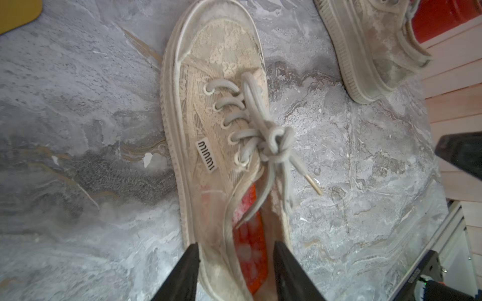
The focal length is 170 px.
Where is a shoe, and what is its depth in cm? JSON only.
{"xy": [380, 53], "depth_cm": 22.9}
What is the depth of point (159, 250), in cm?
15.1
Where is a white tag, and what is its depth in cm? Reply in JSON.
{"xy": [203, 145], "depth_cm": 12.5}
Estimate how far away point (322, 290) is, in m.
0.228
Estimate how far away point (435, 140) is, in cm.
46.4
